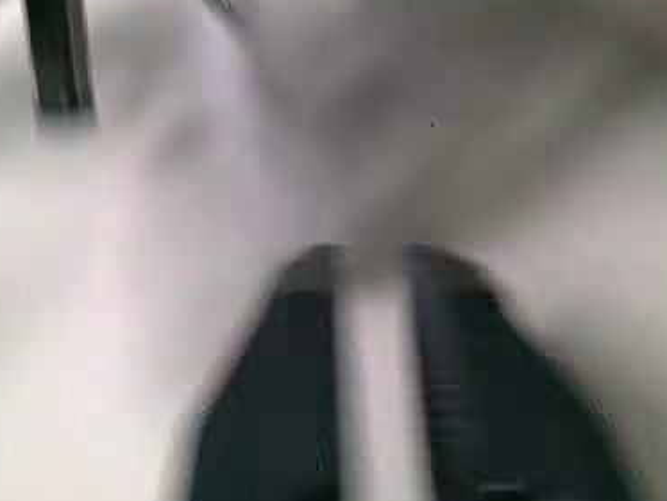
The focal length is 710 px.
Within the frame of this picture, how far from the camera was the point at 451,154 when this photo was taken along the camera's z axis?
13.3cm

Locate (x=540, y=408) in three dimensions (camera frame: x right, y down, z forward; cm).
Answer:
(1.9, 1.4, 6.6)

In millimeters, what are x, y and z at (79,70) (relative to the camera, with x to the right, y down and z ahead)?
(-55, -39, 150)

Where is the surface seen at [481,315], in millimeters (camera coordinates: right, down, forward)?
(16, 7, 76)

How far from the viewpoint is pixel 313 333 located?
0.07m

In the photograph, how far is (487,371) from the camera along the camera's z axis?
6.9 centimetres

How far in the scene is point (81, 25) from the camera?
5.62 inches

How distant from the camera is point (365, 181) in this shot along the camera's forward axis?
5.42 inches

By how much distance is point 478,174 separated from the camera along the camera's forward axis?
0.13m

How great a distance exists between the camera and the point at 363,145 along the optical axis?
0.15m

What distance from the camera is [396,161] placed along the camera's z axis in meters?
0.14

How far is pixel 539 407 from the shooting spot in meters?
0.07
